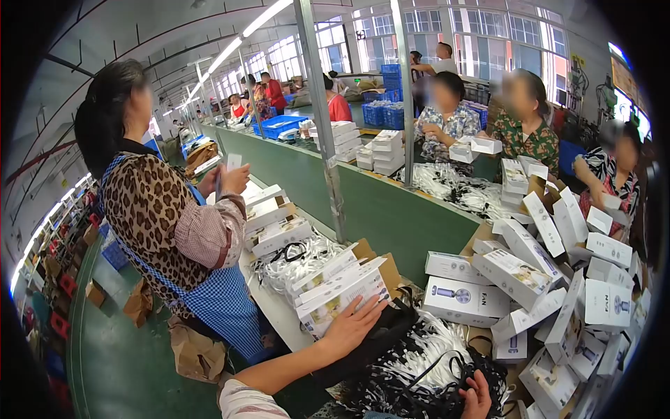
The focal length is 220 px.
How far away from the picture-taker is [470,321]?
43.1cm

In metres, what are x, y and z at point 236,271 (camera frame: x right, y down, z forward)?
(-0.301, 0.170, 0.600)

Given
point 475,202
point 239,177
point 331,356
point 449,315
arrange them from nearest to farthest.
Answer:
point 331,356, point 449,315, point 239,177, point 475,202

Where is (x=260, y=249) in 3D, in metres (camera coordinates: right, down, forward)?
(-0.257, 0.113, 0.720)

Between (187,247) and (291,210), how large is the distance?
1.869 feet

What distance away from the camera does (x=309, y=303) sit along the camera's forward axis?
41.5 cm

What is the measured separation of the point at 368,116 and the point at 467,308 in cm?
542.4

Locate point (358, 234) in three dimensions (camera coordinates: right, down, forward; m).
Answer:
(0.137, 0.100, 1.183)

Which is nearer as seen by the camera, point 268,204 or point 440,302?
point 440,302

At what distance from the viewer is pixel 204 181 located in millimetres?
621

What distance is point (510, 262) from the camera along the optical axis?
37.8 cm

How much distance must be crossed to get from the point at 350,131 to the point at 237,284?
45.02 inches

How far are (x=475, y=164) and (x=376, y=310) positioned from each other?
6.912 ft

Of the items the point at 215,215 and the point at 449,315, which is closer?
the point at 215,215

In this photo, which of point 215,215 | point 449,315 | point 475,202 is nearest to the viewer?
point 215,215

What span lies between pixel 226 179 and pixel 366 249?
0.453 metres

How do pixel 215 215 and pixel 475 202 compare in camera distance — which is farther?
pixel 475 202

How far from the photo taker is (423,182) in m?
1.030

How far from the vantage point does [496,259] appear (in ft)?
1.341

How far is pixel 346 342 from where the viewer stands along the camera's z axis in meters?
0.360

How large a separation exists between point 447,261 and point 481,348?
26.5cm

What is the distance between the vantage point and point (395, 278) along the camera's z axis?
51.2cm

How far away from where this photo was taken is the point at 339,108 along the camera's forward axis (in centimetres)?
172.5
